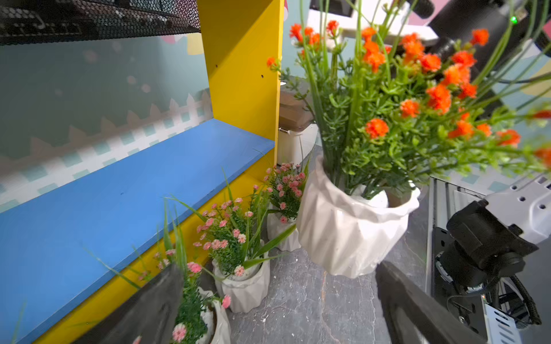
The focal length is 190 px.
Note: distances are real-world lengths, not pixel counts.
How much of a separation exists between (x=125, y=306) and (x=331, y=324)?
33.2cm

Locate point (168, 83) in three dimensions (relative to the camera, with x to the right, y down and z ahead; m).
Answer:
(-0.334, -0.237, 0.583)

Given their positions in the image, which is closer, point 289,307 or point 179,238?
point 179,238

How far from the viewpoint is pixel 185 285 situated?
0.183m

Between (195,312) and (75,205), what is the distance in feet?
0.792

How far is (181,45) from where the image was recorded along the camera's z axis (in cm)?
58.1

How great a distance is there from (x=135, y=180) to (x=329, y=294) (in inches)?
14.88

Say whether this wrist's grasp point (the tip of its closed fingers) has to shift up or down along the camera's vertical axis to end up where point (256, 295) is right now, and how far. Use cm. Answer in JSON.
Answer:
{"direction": "down", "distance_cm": 13.2}

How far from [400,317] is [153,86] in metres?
0.682

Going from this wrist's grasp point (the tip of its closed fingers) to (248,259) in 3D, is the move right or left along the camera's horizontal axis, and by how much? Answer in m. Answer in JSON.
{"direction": "left", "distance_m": 0.039}

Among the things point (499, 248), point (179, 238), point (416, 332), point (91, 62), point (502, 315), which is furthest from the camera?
point (91, 62)

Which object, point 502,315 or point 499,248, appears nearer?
point 499,248

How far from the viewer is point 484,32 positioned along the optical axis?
117 millimetres

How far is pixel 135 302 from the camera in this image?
0.067 meters

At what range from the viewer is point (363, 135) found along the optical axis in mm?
99

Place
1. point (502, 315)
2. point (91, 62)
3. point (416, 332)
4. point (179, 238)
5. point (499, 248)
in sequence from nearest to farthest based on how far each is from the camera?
1. point (416, 332)
2. point (179, 238)
3. point (499, 248)
4. point (502, 315)
5. point (91, 62)

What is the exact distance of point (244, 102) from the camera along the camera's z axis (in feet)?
1.437

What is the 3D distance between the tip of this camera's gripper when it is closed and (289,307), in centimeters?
27.9

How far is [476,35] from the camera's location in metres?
0.119

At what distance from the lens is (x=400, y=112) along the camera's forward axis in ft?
0.300

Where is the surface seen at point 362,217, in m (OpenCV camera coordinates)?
(0.058, 0.032, 0.132)

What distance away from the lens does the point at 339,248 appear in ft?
0.477

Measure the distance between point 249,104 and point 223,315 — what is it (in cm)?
36.1

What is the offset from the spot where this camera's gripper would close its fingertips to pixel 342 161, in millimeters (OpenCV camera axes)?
(39, -53, 22)

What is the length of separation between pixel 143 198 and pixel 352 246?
30.0 centimetres

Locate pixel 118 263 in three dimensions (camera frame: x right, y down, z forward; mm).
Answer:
(-181, 102, 217)

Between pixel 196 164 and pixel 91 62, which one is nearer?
pixel 196 164
